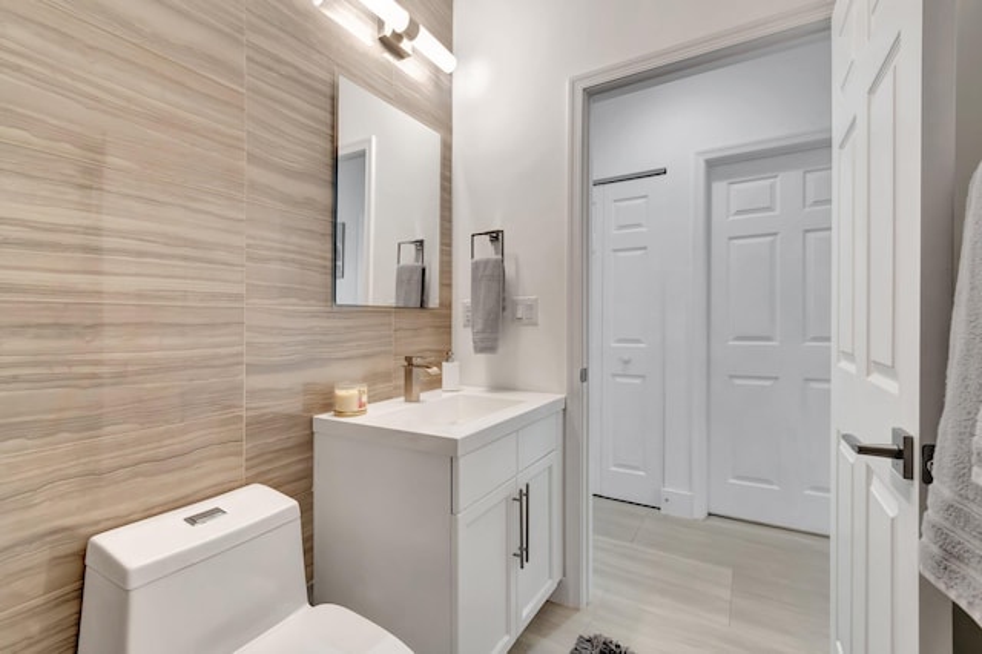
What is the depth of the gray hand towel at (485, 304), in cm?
184.9
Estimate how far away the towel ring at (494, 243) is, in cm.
191.4
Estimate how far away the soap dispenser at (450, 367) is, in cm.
186.9
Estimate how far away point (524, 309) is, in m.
1.853
